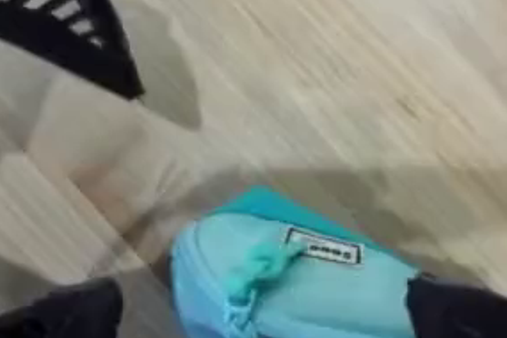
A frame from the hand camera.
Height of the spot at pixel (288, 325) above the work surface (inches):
4
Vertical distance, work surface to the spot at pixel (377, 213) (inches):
0
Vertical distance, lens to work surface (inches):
13
